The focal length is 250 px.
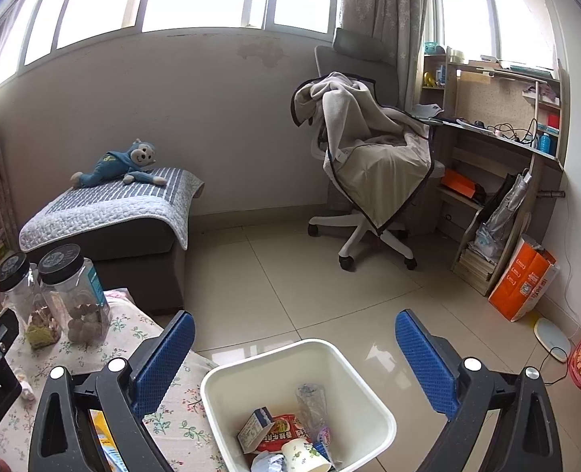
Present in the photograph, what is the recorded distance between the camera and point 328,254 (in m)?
1.12

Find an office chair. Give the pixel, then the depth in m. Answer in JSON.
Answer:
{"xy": [358, 64], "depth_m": 1.014}

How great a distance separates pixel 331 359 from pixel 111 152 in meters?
0.96

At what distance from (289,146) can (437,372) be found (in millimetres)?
1272

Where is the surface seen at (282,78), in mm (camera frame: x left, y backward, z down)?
(46, -1043, -774)

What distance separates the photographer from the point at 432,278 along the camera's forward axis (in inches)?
38.77

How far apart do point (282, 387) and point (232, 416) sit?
112 millimetres

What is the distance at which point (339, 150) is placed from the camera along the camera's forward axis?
78.1cm

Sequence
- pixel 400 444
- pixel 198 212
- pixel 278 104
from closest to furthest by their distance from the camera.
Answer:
1. pixel 400 444
2. pixel 278 104
3. pixel 198 212

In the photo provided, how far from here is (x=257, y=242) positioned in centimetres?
117.1

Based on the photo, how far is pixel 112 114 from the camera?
2.647 feet

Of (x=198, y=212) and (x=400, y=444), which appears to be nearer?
(x=400, y=444)

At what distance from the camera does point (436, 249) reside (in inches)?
48.48

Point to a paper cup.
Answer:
(302, 460)

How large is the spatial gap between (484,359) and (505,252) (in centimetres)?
47.1

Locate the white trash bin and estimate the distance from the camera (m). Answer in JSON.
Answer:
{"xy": [381, 412], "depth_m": 0.258}

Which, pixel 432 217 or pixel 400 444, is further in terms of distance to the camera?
pixel 432 217

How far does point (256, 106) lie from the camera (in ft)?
3.51

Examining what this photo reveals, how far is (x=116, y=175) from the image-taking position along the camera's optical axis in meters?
0.72

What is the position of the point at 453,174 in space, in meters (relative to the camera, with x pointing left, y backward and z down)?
(-0.921, -1.154, -0.358)
